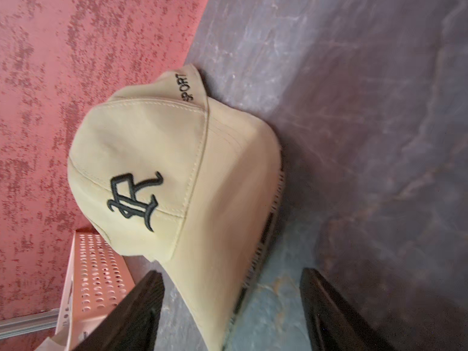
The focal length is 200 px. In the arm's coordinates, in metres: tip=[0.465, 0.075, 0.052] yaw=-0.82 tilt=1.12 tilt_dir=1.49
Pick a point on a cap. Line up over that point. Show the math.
Cap: at (162, 165)
Going straight down, the gripper lands at: (244, 279)
Error right in the picture ≈ -0.072 m
Error up in the picture ≈ 0.067 m
Picture right, in the arm's axes = (cos(yaw), sin(yaw)) = (cos(-0.82), sin(-0.82)) = (0.682, -0.731)
Picture up, in the arm's axes = (-sin(yaw), cos(yaw)) = (0.731, 0.682)
Move = error right × picture right + error up × picture up = -0.072 × (0.682, -0.731) + 0.067 × (0.731, 0.682) = (0.000, 0.098) m
New position = tip + move = (0.465, 0.075) + (0.000, 0.098) = (0.465, 0.173) m
Distance to move = √(0.000² + 0.098²) = 0.098 m
Already lined up (within 0.02 m)? 0.098 ≥ 0.02, so no
